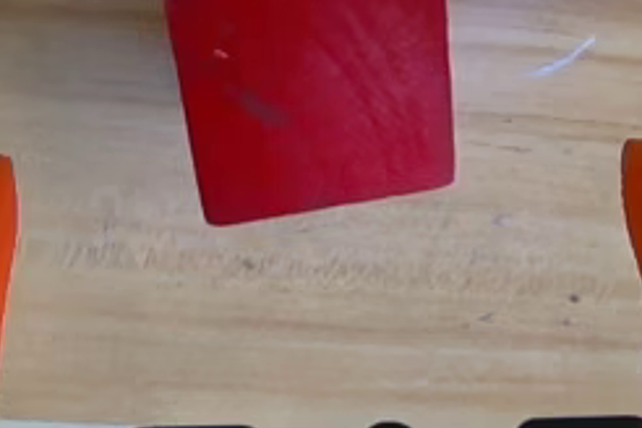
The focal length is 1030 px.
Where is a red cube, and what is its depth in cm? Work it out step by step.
Position in the image: (304, 3)
Edges: (178, 73), (443, 29)
Size in pixels = sqrt((443 - 178)^2 + (73 - 29)^2) = 269 px
Actual size: about 3.9 cm
Distance = focal length * actual size / size in pixels = 1030 * 3.9 / 269 = 14.9 cm
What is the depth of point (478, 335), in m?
0.225
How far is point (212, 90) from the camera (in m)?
0.149
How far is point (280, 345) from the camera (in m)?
0.222
